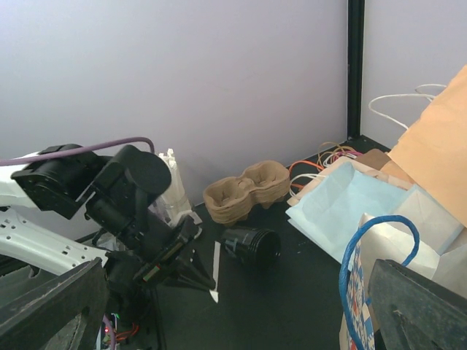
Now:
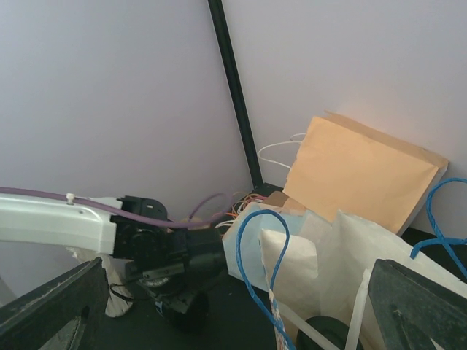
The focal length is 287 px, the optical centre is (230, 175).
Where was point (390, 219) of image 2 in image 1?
out of view
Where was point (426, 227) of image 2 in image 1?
out of view
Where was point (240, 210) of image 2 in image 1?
[327, 162]
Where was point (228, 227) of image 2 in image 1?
[310, 179]
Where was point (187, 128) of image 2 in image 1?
[285, 59]
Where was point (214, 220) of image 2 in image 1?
[294, 168]
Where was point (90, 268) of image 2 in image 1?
on the gripper
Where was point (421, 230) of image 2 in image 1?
out of view
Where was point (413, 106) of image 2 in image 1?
out of view
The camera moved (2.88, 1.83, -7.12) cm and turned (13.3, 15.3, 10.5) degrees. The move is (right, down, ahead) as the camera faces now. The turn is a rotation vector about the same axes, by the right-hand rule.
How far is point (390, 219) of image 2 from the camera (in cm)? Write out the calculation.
In image 1: out of view, so can't triangulate
Depth ≈ 56.5 cm
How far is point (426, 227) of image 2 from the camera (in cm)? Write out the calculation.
In image 1: out of view, so can't triangulate
Depth ≈ 65.8 cm
